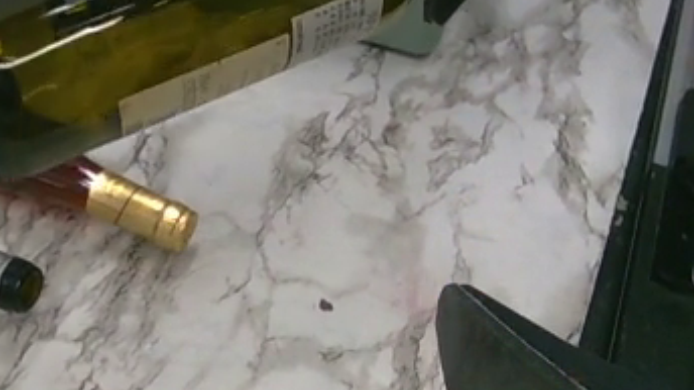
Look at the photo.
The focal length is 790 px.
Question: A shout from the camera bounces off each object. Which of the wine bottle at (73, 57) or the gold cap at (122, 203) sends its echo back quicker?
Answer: the wine bottle

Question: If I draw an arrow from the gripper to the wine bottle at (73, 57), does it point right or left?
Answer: left

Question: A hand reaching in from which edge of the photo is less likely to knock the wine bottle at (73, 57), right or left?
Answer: right

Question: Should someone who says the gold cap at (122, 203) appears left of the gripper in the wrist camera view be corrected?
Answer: no

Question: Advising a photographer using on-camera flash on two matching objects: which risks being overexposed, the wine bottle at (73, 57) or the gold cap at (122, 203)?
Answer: the wine bottle

